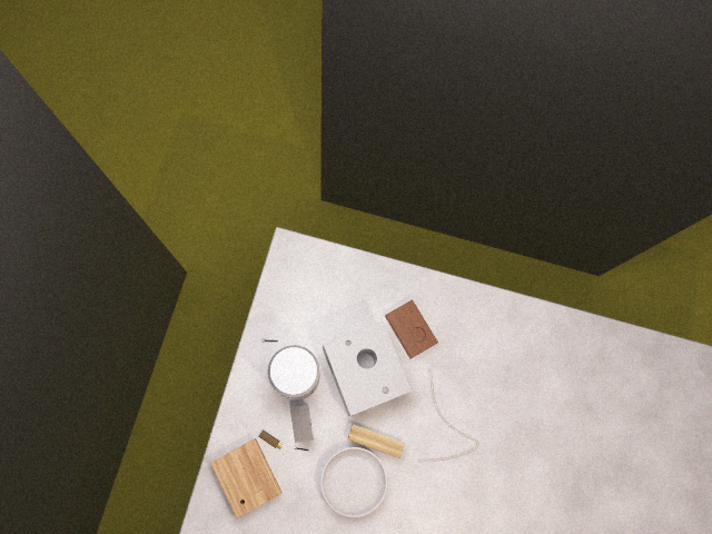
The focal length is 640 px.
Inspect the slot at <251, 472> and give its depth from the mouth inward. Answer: 0.5 cm.
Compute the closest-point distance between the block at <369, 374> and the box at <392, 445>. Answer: 1.3 cm.
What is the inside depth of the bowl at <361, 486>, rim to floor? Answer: 2.0 cm.
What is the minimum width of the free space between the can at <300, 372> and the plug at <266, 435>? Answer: 5.8 cm.
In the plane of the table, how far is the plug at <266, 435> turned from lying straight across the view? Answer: 33 degrees.
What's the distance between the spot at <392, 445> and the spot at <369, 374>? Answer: 12.2 cm.
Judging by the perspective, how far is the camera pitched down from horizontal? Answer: 75 degrees.
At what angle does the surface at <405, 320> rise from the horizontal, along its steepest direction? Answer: 0 degrees.
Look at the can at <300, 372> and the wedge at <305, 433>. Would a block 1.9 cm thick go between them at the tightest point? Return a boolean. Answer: False
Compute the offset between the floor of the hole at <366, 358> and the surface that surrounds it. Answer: 5.9 cm.
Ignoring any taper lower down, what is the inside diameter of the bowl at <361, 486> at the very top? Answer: 9.5 cm.
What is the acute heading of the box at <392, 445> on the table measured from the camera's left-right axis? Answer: 19 degrees.
